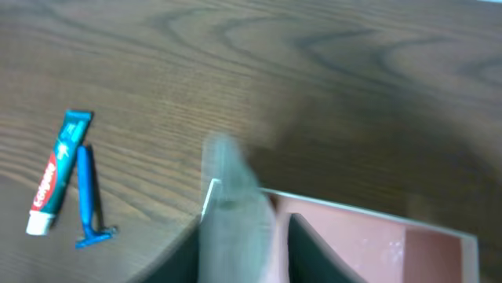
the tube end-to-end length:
147 mm
